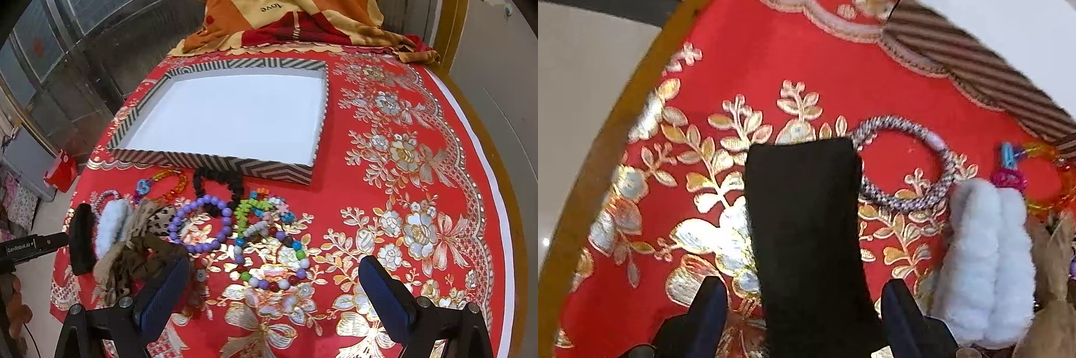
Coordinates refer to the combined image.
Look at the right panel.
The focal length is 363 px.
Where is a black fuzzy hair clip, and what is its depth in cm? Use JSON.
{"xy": [810, 258], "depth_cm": 14.7}
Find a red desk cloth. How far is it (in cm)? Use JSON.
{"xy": [713, 65], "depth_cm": 17.3}
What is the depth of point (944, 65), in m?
0.21
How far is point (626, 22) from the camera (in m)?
1.04
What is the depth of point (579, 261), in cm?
14.1
